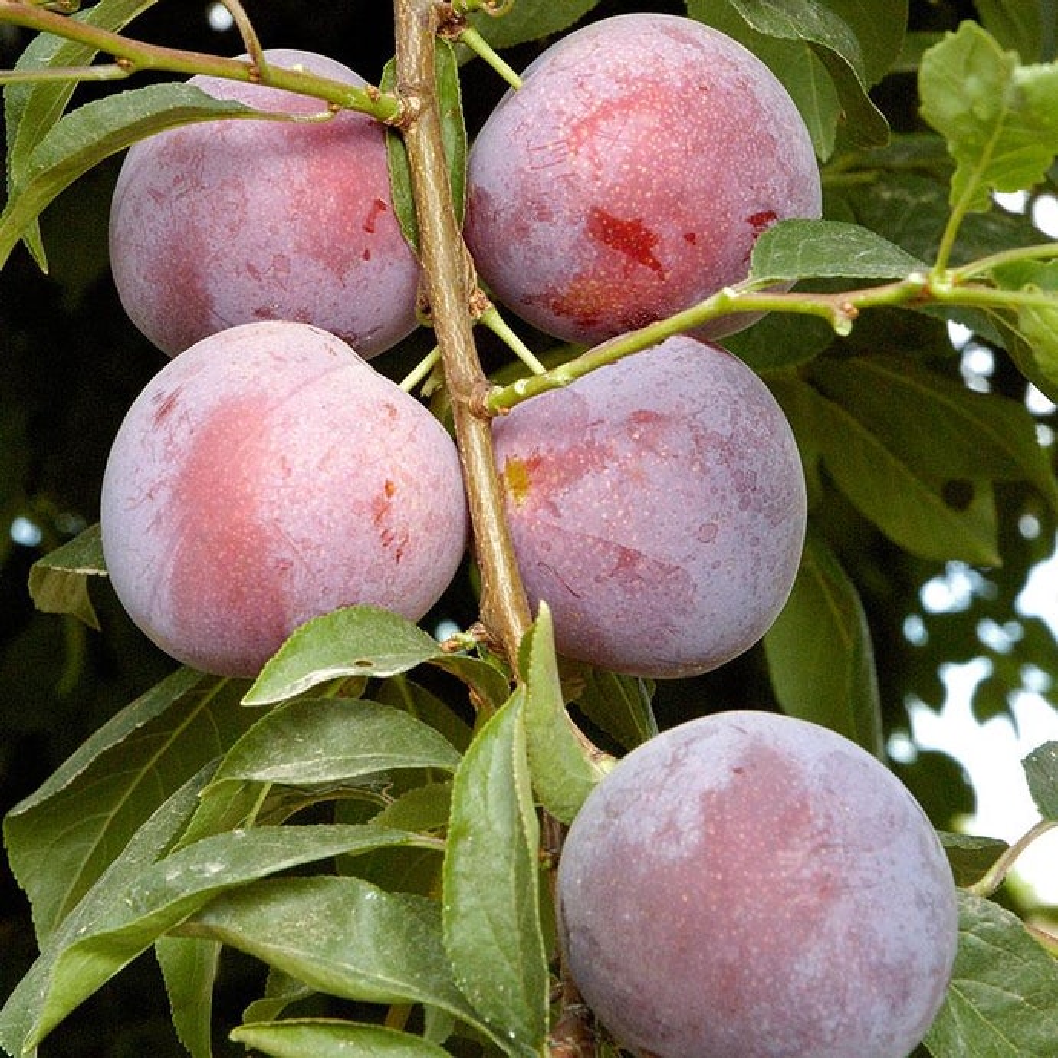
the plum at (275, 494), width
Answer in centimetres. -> 5.1 centimetres.
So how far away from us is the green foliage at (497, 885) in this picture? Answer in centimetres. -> 28.6 centimetres.
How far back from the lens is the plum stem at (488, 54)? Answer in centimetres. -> 36.9 centimetres.
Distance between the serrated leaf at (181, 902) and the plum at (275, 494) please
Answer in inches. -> 2.4 inches.
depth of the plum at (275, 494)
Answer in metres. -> 0.325 metres.
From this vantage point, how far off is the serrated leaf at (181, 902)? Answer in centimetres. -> 29.7 centimetres.
